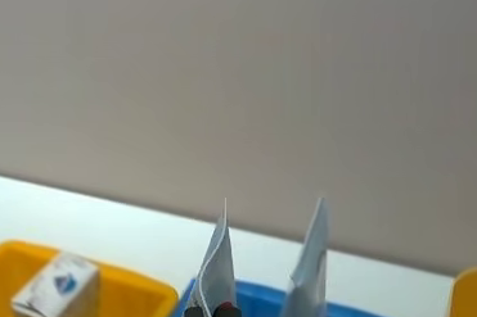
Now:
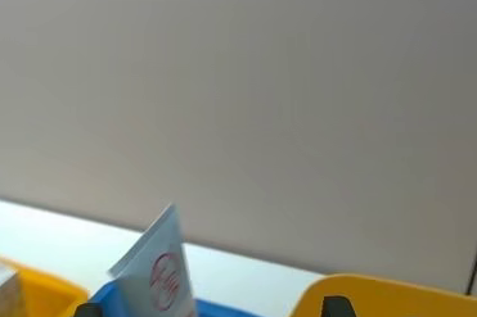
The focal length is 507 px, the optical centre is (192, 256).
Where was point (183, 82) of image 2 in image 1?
[262, 54]
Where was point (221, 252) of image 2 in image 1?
[276, 239]
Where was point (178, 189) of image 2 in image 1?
[235, 171]
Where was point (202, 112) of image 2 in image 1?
[280, 88]
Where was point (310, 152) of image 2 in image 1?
[402, 135]
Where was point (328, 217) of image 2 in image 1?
[409, 204]
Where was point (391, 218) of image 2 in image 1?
out of view
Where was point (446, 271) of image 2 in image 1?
out of view
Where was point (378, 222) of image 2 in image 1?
[465, 211]
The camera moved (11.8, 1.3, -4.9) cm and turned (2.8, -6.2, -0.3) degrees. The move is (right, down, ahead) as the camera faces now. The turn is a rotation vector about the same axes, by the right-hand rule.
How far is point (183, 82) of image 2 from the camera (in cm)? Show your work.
Same point in image 1: (262, 54)
Lens distortion: small
With the camera's turn undone = (262, 54) rotated by (-2.8, 6.2, 0.3) degrees = (318, 79)
Disparity in x = 318 − 183 = 135 px
Pixels from centre = 318 − 192 = 126 px
Depth = (focal length × move right − pixels from centre × move ahead) / disparity = (507 × 11.8 − 126 × (-4.9)) / 135 = (5982.6 − (-617.4)) / 135 = 6600 / 135 = 48.9 cm
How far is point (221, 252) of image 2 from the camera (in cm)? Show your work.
Same point in image 1: (276, 239)
Lens distortion: small
With the camera's turn undone = (276, 239) rotated by (-2.8, 6.2, 0.3) degrees = (334, 264)
Disparity in x = 334 − 221 = 113 px
Pixels from centre = 334 − 192 = 142 px
Depth = (focal length × move right − pixels from centre × move ahead) / disparity = (507 × 11.8 − 142 × (-4.9)) / 113 = (5982.6 − (-695.8)) / 113 = 6678.4 / 113 = 59.1 cm
